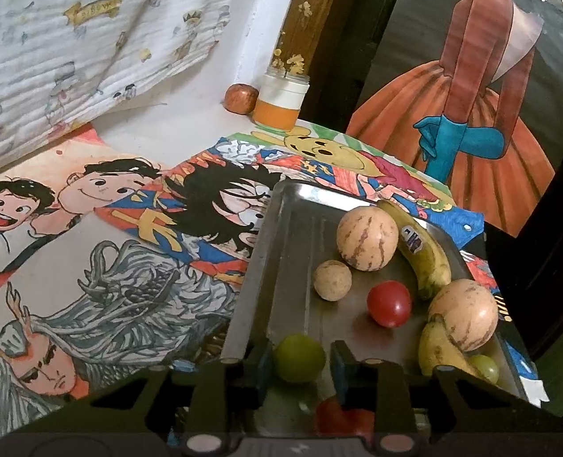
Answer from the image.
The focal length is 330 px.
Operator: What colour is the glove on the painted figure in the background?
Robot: Blue
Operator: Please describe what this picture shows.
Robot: A tray of assorted round fruits and banana-like fruits rests on a surface covered with colourful cartoon illustrations, with a jar and a painted figure in the background and dark gripper parts in the foreground.
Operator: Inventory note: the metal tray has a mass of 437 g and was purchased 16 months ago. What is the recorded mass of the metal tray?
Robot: 437 g
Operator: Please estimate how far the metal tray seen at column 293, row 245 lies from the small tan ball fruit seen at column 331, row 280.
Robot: 63 millimeters
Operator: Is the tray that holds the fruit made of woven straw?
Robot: No, the tray that holds the fruit appears to be made of metal.
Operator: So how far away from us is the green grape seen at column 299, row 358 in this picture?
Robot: 149 millimeters
